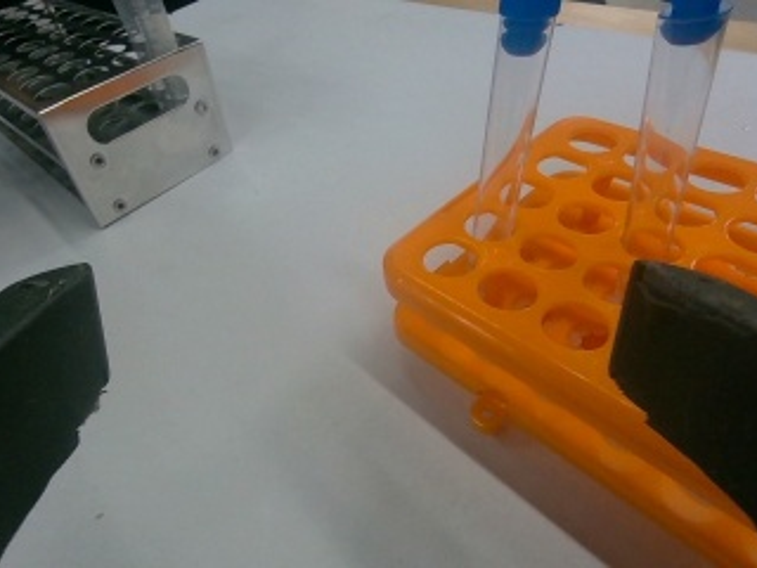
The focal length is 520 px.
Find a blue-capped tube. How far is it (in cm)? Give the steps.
Position in the image: (689, 34)
Edge pixels: (642, 121), (697, 132)
Apparent size = sqrt((697 - 642)^2 + (132 - 121)^2) = 56 px
True size: about 1.4 cm
Distance from the camera = focal length * true size / apparent size = 520 * 1.4 / 56 = 13.0 cm
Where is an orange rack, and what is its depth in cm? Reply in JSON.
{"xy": [507, 311], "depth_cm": 15.3}
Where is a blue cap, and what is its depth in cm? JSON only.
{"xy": [521, 24], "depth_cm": 13.6}
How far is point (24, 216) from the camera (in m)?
0.330
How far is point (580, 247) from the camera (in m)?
0.166
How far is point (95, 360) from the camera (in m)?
0.084
